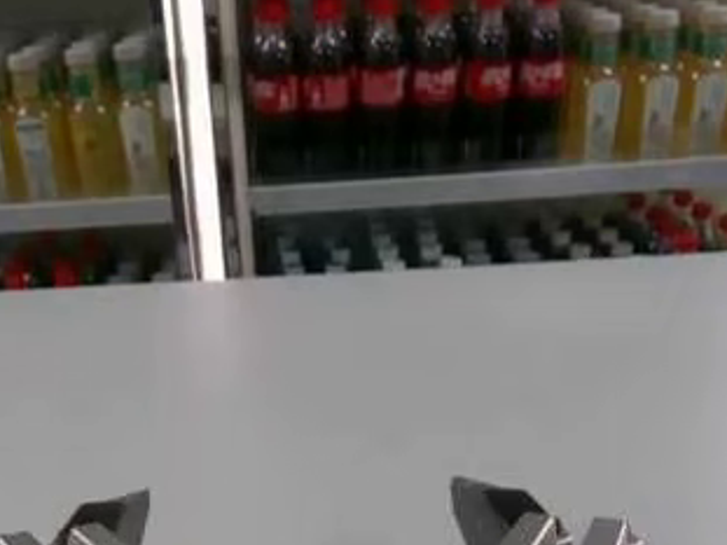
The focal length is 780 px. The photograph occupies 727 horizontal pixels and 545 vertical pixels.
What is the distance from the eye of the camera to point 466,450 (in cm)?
35.6

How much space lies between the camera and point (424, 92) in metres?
1.060

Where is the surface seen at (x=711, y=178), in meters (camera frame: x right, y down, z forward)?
(0.468, -0.124, 1.113)

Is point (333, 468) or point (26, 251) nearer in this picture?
point (333, 468)

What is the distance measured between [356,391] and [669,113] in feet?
2.782

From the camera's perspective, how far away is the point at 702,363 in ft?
1.410

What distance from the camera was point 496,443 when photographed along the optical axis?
0.360 m

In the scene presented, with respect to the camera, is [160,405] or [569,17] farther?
[569,17]

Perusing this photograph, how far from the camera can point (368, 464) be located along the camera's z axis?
0.346m

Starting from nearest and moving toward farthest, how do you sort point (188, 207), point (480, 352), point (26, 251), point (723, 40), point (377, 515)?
point (377, 515) < point (480, 352) < point (188, 207) < point (723, 40) < point (26, 251)

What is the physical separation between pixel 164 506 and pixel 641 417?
228 millimetres

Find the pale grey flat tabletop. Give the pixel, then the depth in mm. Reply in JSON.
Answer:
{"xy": [300, 391], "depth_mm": 407}

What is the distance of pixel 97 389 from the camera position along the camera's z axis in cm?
41.2

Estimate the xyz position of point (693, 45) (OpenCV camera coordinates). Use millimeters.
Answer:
(426, -293, 1083)

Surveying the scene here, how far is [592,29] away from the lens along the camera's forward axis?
1057mm

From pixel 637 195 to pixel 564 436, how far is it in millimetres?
1051

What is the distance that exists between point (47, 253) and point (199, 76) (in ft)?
1.561

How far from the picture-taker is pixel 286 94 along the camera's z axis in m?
1.042
